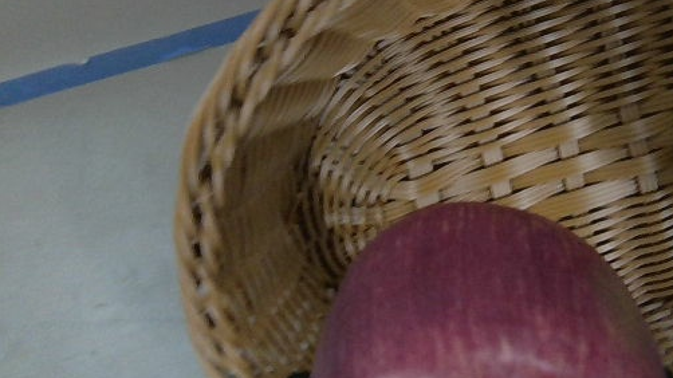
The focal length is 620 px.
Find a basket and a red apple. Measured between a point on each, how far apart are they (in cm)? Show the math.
Basket: at (530, 40), depth ≈ 26.8 cm
Red apple: at (488, 357), depth ≈ 12.3 cm
Offset in the image plane ≈ 9.7 cm
Depth offset = 26.8 - 12.3 = 14.5 cm
Distance = √(offset in the image plane² + depth offset²) = √(9.7² + 14.5²) = 17.4 cm
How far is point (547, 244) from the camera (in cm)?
13.5
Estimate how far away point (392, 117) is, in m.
0.269
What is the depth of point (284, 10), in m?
0.196
